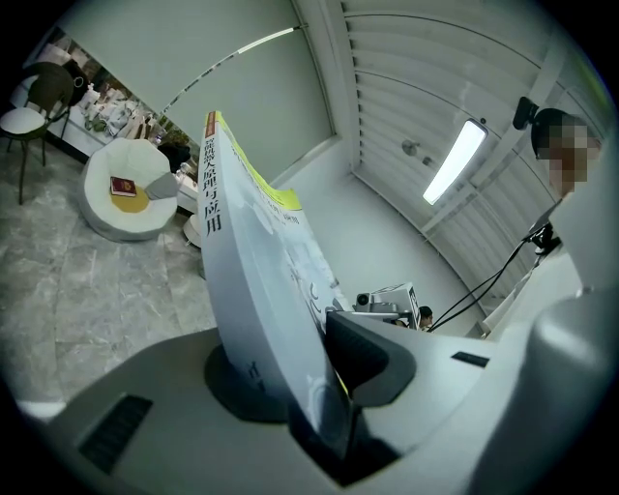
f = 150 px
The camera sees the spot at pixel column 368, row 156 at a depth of 2487 mm.
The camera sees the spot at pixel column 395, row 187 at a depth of 2487 mm.
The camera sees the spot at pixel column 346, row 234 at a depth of 2803 mm.
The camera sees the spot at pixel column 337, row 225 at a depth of 2891 mm.
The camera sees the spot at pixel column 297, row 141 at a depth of 1991 mm.
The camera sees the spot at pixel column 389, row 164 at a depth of 2194 mm.
